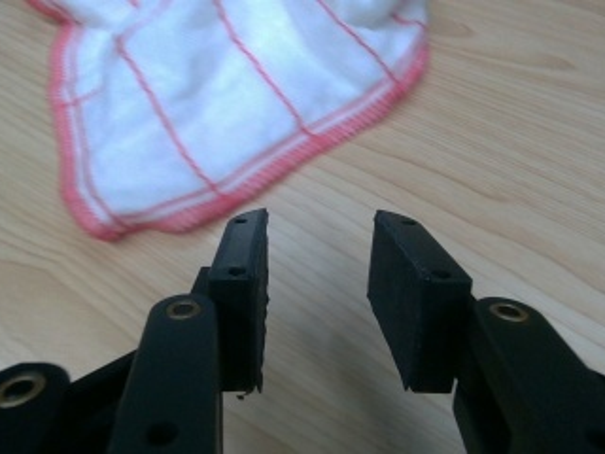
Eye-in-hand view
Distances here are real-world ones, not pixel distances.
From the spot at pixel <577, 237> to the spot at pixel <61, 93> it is 23 cm.
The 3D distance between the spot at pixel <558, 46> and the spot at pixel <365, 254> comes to 16 cm.
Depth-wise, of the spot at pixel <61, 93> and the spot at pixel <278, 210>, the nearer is the spot at pixel <278, 210>.
